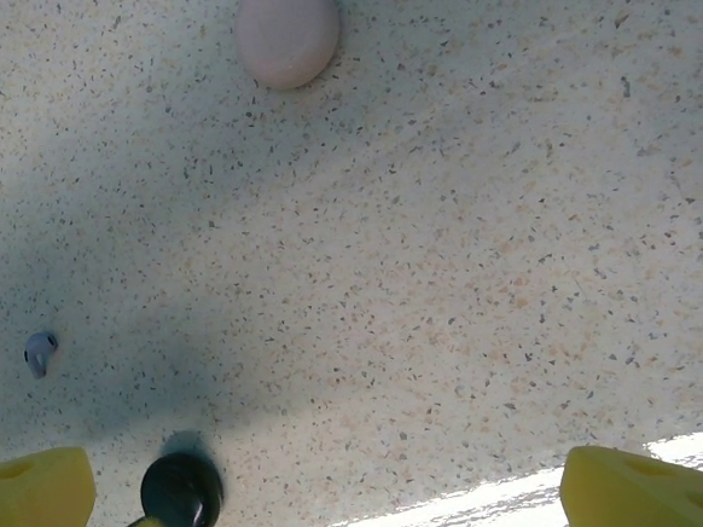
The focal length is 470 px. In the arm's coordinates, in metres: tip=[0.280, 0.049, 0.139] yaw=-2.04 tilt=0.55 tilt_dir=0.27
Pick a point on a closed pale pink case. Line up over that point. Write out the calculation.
Closed pale pink case: at (286, 36)
Spot straight below the gripper: (433, 353)
Offset right in the image ≈ -0.059 m
Offset up in the image ≈ 0.138 m
Image right, in the arm's axes = (cos(yaw), sin(yaw)) = (cos(-2.04), sin(-2.04)) = (-0.452, -0.892)
Image up, in the arm's axes = (-sin(yaw), cos(yaw)) = (0.892, -0.452)
Move = offset right × image right + offset up × image up = -0.059 × (-0.452, -0.892) + 0.138 × (0.892, -0.452) = (0.150, -0.010) m
Target = tip + move = (0.280, 0.049) + (0.150, -0.010) = (0.430, 0.039) m
Length of the move = √(0.150² + (-0.010)²) = 0.150 m
Lined up before moving (within 0.02 m)? 0.150 ≥ 0.02, so no
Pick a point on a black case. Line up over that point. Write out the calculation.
Black case: at (181, 496)
Spot straight below the gripper: (433, 353)
Offset right in the image ≈ -0.131 m
Offset up in the image ≈ -0.083 m
Image right, in the arm's axes = (cos(yaw), sin(yaw)) = (cos(-2.04), sin(-2.04)) = (-0.452, -0.892)
Image up, in the arm's axes = (-sin(yaw), cos(yaw)) = (0.892, -0.452)
Move = offset right × image right + offset up × image up = -0.131 × (-0.452, -0.892) + (-0.083) × (0.892, -0.452) = (-0.015, 0.154) m
Target = tip + move = (0.280, 0.049) + (-0.015, 0.154) = (0.265, 0.203) m
Length of the move = √((-0.015)² + 0.154²) = 0.155 m
Lined up before moving (within 0.02 m)? 0.155 ≥ 0.02, so no
